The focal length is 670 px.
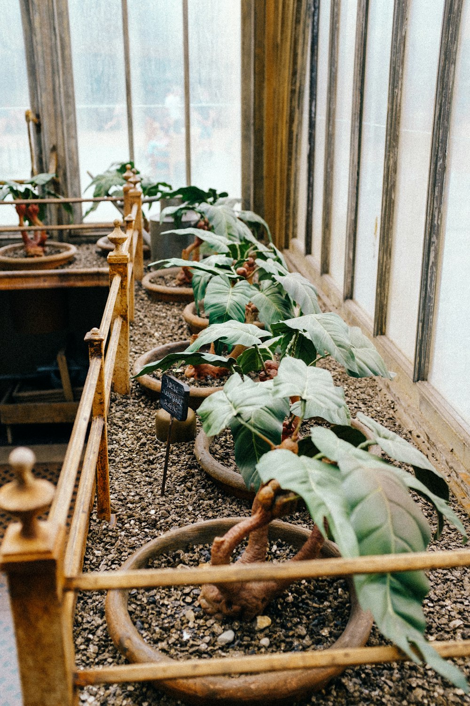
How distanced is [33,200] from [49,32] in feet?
4.69

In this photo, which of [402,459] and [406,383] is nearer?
[402,459]

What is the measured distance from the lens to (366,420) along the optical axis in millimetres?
1491

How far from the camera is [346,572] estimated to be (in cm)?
105

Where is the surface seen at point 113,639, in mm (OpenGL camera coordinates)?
(-265, -620, -1464)

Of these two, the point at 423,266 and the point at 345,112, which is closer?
the point at 423,266

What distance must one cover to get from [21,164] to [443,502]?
5019mm

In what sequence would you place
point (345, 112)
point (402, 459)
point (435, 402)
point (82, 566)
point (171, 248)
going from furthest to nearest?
point (171, 248) > point (345, 112) > point (435, 402) > point (82, 566) > point (402, 459)

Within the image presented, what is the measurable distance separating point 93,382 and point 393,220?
1.63 metres

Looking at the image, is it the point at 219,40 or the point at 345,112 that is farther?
the point at 219,40

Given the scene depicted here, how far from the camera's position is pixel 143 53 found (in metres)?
5.26

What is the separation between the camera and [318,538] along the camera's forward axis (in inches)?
60.2

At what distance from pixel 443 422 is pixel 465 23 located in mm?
1265

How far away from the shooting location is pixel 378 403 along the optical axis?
2.84 metres

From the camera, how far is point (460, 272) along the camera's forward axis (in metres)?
2.19

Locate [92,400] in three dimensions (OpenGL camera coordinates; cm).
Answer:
(-37, -13, -178)

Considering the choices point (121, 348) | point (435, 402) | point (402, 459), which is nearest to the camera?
point (402, 459)

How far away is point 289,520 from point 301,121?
3489 millimetres

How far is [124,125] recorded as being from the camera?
5.43 meters

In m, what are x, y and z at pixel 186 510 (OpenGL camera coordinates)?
(-0.15, -0.48, -2.08)

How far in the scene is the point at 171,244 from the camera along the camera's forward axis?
15.1 feet

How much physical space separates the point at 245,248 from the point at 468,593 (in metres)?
1.82

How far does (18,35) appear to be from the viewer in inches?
203
